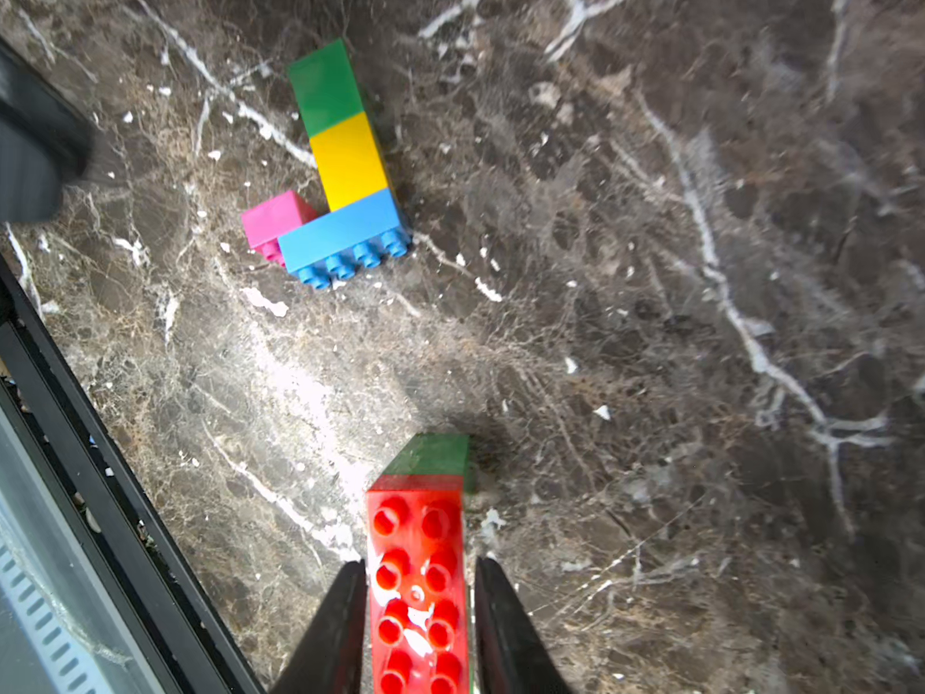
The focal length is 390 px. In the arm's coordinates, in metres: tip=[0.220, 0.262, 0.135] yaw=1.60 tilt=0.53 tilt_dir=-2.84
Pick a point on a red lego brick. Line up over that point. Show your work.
Red lego brick: pixel (414, 504)
Spot straight below the gripper: (429, 537)
Error right in the picture ≈ -0.006 m
Error up in the picture ≈ 0.008 m
Picture right, in the arm's axes = (cos(yaw), sin(yaw)) = (cos(1.60), sin(1.60)) = (-0.029, 1.000)
Picture up, in the arm's axes = (-sin(yaw), cos(yaw)) = (-1.000, -0.029)
Move = error right × picture right + error up × picture up = -0.006 × (-0.029, 1.000) + 0.008 × (-1.000, -0.029) = (-0.008, -0.006) m
Target = tip + move = (0.220, 0.262) + (-0.008, -0.006) = (0.212, 0.256) m
Distance to move = √((-0.008)² + (-0.006)²) = 0.010 m
Lined up before moving (within 0.02 m)? 0.010 < 0.02, so yes
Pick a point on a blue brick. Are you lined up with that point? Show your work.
Blue brick: pixel (340, 242)
Spot straight below the gripper: (429, 537)
Error right in the picture ≈ -0.054 m
Error up in the picture ≈ 0.110 m
Picture right, in the arm's axes = (cos(yaw), sin(yaw)) = (cos(1.60), sin(1.60)) = (-0.029, 1.000)
Picture up, in the arm's axes = (-sin(yaw), cos(yaw)) = (-1.000, -0.029)
Move = error right × picture right + error up × picture up = -0.054 × (-0.029, 1.000) + 0.110 × (-1.000, -0.029) = (-0.108, -0.057) m
Target = tip + move = (0.220, 0.262) + (-0.108, -0.057) = (0.112, 0.205) m
Distance to move = √((-0.108)² + (-0.057)²) = 0.122 m
Lined up (within 0.02 m)? 0.122 ≥ 0.02, so no
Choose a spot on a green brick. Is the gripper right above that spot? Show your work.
Green brick: pixel (321, 76)
Spot straight below the gripper: (429, 537)
Error right in the picture ≈ -0.065 m
Error up in the picture ≈ 0.189 m
Picture right, in the arm's axes = (cos(yaw), sin(yaw)) = (cos(1.60), sin(1.60)) = (-0.029, 1.000)
Picture up, in the arm's axes = (-sin(yaw), cos(yaw)) = (-1.000, -0.029)
Move = error right × picture right + error up × picture up = -0.065 × (-0.029, 1.000) + 0.189 × (-1.000, -0.029) = (-0.187, -0.070) m
Target = tip + move = (0.220, 0.262) + (-0.187, -0.070) = (0.033, 0.192) m
Distance to move = √((-0.187)² + (-0.070)²) = 0.200 m
Lined up (within 0.02 m)? 0.200 ≥ 0.02, so no
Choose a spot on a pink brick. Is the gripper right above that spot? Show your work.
Pink brick: pixel (282, 213)
Spot straight below the gripper: (429, 537)
Error right in the picture ≈ -0.085 m
Error up in the picture ≈ 0.125 m
Picture right, in the arm's axes = (cos(yaw), sin(yaw)) = (cos(1.60), sin(1.60)) = (-0.029, 1.000)
Picture up, in the arm's axes = (-sin(yaw), cos(yaw)) = (-1.000, -0.029)
Move = error right × picture right + error up × picture up = -0.085 × (-0.029, 1.000) + 0.125 × (-1.000, -0.029) = (-0.123, -0.089) m
Target = tip + move = (0.220, 0.262) + (-0.123, -0.089) = (0.097, 0.173) m
Distance to move = √((-0.123)² + (-0.089)²) = 0.152 m
Lined up (within 0.02 m)? 0.152 ≥ 0.02, so no
